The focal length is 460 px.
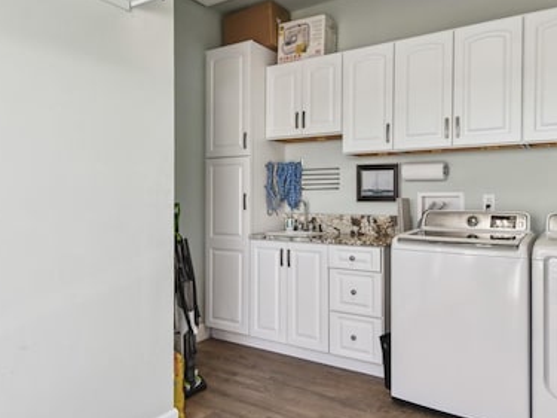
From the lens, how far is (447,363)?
242 cm

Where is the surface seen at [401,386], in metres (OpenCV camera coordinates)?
(0.68, 0.98, 2.56)

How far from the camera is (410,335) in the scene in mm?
2528

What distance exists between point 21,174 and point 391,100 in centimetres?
235

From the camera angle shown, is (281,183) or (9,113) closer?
(9,113)

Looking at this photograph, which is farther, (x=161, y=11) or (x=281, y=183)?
(x=281, y=183)

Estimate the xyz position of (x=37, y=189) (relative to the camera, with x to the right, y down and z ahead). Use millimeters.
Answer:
(-869, -69, 1628)

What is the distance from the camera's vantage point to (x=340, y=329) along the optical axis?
3096 millimetres

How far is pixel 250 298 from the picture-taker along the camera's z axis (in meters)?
3.49

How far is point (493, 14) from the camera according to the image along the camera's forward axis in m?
3.14

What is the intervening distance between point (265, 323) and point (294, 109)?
1640 millimetres

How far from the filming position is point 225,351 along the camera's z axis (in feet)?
11.3

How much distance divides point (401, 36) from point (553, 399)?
2.53 metres

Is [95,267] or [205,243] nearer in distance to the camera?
[95,267]

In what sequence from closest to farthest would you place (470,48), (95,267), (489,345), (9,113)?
(9,113) < (95,267) < (489,345) < (470,48)

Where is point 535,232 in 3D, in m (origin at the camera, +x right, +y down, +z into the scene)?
(1.59, 0.15, 2.91)

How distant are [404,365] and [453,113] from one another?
155cm

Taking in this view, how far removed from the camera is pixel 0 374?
1.51 m

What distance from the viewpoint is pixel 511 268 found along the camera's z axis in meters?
2.26

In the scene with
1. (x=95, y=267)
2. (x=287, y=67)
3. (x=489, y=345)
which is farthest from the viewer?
(x=287, y=67)

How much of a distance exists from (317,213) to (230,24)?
68.3 inches

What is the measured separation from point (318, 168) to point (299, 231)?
0.53m

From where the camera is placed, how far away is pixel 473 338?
234 centimetres
